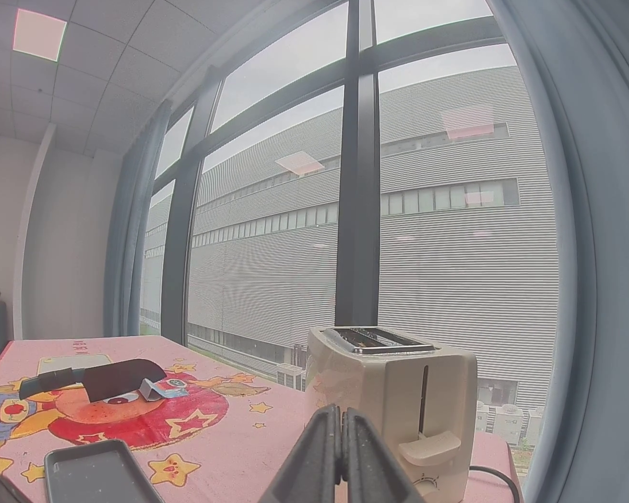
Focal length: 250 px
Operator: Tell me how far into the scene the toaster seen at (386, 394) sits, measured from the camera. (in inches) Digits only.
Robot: 6
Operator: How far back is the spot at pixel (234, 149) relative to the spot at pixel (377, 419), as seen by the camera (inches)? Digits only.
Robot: 57
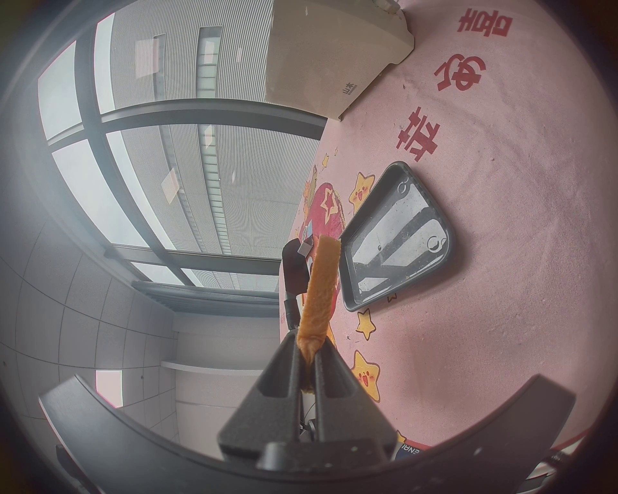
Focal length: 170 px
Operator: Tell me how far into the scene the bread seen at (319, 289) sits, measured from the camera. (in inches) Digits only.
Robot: 3
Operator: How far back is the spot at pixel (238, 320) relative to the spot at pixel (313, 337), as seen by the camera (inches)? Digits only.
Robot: 128
